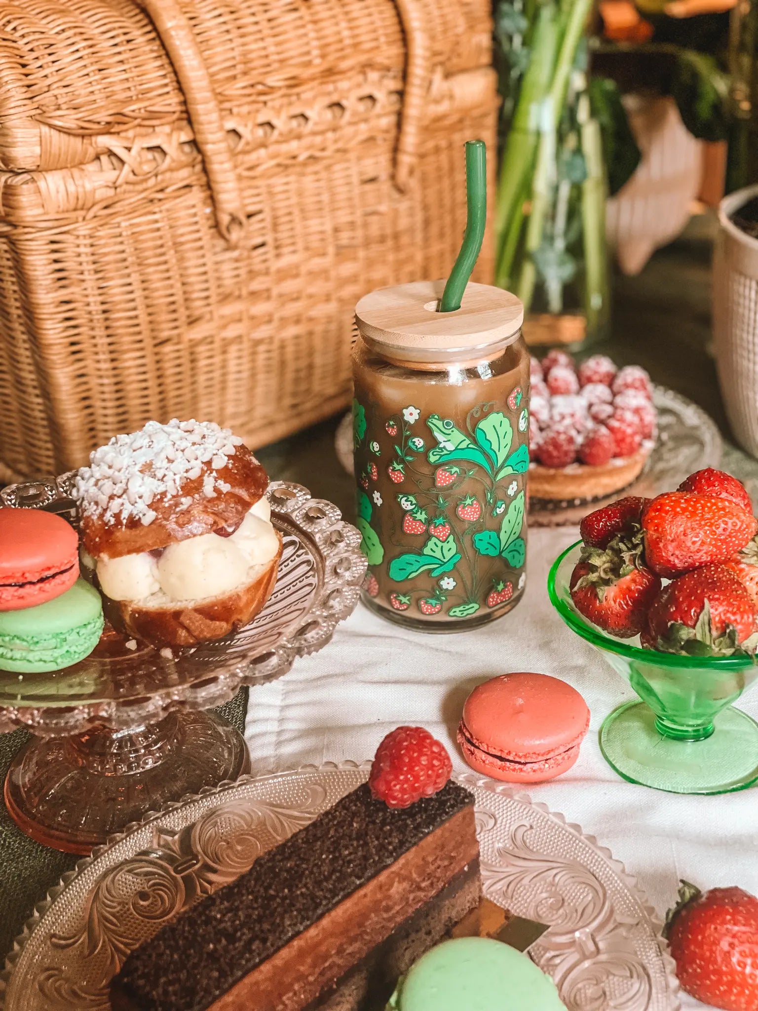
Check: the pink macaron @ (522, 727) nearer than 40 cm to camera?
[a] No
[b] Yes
a
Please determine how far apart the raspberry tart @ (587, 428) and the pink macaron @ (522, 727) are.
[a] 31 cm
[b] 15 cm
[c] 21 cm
c
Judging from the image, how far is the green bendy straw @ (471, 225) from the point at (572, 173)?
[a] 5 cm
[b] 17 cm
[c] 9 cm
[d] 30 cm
d
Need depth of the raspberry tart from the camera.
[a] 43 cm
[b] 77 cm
b
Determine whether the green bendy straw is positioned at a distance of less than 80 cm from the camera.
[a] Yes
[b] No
a
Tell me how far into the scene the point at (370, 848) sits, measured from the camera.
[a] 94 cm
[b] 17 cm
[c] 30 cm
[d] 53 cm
d
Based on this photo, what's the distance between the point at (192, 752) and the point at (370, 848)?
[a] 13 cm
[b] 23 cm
a
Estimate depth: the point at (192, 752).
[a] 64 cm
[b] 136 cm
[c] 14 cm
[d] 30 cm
a
